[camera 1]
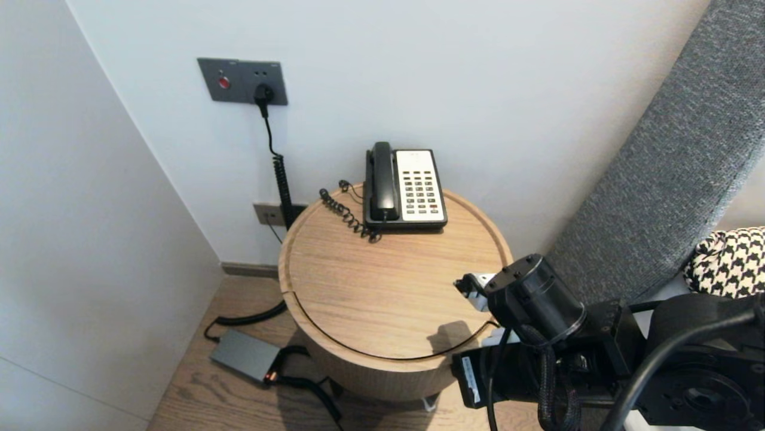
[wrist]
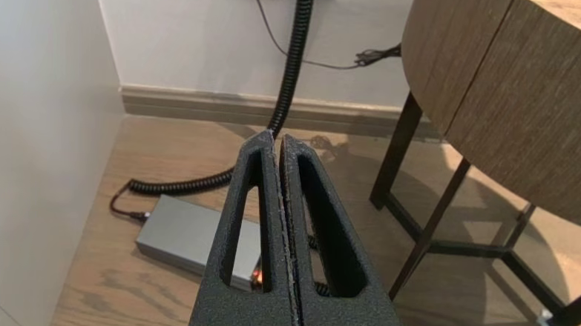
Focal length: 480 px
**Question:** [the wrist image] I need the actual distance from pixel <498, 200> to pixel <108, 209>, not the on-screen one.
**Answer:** 76.3cm

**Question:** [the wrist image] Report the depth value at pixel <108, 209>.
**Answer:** 89.2cm

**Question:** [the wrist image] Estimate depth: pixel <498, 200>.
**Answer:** 99.9cm

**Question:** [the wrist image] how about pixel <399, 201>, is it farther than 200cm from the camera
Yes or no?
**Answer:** no

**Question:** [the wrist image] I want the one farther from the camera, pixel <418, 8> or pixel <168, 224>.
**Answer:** pixel <168, 224>

